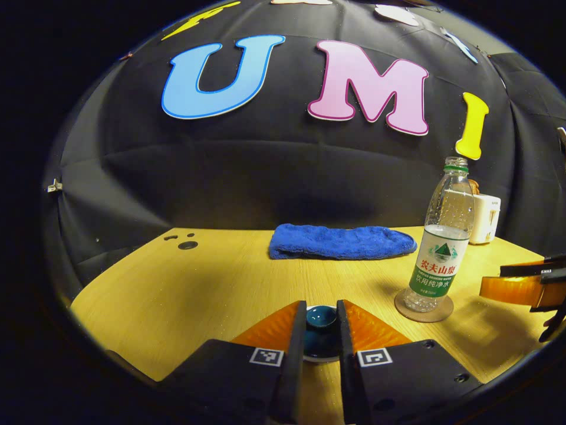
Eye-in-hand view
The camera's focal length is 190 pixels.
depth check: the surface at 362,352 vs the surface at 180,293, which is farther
The surface at 180,293
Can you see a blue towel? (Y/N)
Y
